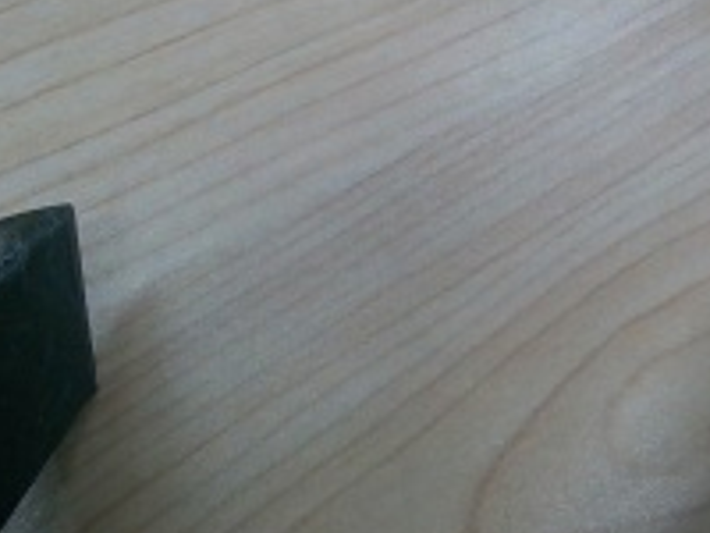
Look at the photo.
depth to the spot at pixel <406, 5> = 0.12 m
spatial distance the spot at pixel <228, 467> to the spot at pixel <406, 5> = 0.07 m
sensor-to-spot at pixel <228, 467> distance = 0.10 m
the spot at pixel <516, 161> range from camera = 0.11 m
